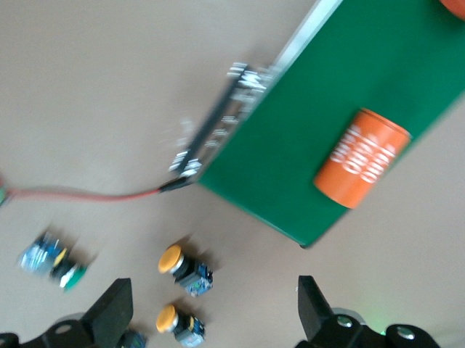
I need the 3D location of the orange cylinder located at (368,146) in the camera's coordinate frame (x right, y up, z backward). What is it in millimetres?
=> (120, 27, -251)
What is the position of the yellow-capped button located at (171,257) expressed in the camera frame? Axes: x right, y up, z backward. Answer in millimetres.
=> (-86, -109, -383)
